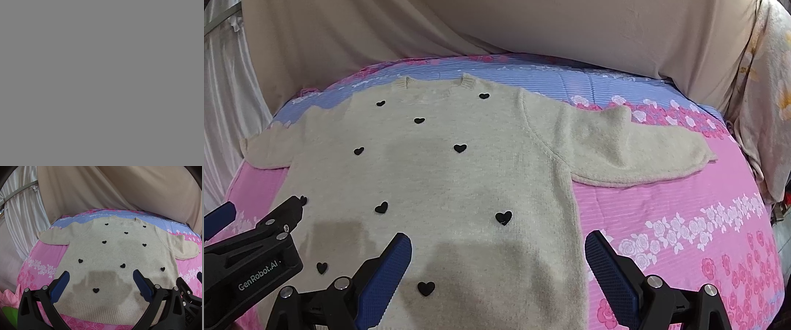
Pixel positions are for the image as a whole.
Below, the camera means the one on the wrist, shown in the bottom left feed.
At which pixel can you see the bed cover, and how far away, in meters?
(41,259), 0.336 meters

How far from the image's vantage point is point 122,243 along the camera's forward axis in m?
0.307

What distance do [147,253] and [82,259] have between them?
0.248m

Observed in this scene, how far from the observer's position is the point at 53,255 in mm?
341

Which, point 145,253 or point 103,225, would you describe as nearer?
point 145,253

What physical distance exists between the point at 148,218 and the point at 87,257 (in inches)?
18.52

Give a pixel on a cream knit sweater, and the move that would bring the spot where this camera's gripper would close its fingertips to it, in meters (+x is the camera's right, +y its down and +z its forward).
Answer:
(120, 251), offset (0.071, -0.021, 0.154)

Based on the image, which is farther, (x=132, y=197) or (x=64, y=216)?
(x=64, y=216)

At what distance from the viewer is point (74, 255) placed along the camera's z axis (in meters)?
0.293

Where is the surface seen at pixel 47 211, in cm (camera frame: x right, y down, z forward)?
(-43.5, -29.8, 46.0)

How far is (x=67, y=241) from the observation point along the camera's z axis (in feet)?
1.177

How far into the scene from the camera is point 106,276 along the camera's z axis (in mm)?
233

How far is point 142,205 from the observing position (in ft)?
1.435

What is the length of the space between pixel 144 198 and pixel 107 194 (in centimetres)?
25.2

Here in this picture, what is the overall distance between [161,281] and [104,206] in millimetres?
616

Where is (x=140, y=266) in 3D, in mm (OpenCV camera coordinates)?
(134, 62, 236)

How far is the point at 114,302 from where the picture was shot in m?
0.180

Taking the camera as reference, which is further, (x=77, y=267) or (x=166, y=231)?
(x=166, y=231)

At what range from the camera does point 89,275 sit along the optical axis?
9.52 inches
